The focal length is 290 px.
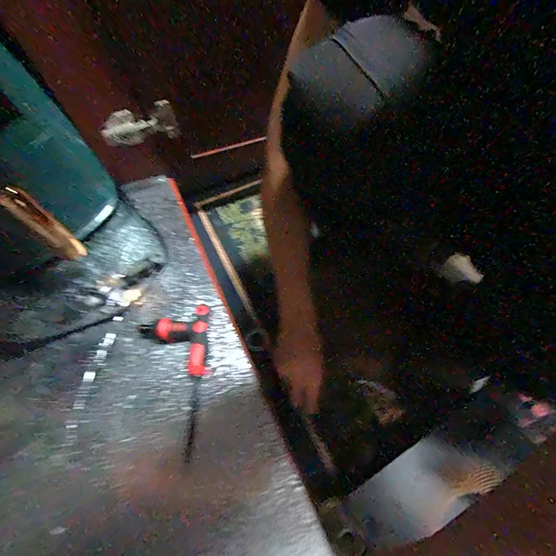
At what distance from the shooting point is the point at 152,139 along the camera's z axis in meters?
0.510

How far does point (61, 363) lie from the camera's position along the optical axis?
0.407 metres

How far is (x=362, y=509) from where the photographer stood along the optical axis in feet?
1.032

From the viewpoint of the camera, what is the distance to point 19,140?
338mm

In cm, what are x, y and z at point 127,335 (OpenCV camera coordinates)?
(-22.8, 8.8, 43.3)

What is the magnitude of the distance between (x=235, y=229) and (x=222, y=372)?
0.364 metres

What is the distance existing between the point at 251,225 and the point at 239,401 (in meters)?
0.412

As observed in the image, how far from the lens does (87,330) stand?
436 millimetres

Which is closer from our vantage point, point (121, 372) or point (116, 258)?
point (121, 372)

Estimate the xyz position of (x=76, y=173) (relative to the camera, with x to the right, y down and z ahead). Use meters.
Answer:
(-0.330, -0.171, 0.468)

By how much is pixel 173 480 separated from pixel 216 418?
0.082m

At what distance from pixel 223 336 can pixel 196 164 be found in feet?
1.334

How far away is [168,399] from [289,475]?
18.6 cm

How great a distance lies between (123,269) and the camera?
484 mm

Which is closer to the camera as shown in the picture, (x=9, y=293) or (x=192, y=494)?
(x=192, y=494)

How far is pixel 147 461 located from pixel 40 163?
0.425m

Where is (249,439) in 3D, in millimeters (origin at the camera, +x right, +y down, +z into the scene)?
(-37, 211, 373)

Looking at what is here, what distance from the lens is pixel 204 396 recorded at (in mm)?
393

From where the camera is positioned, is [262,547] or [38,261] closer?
[262,547]

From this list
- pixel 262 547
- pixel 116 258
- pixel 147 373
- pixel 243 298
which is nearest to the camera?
pixel 262 547

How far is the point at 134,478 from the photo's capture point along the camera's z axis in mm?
348

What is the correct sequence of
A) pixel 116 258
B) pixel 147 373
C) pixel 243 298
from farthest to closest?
pixel 243 298 > pixel 116 258 > pixel 147 373

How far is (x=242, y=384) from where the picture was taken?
0.401 metres
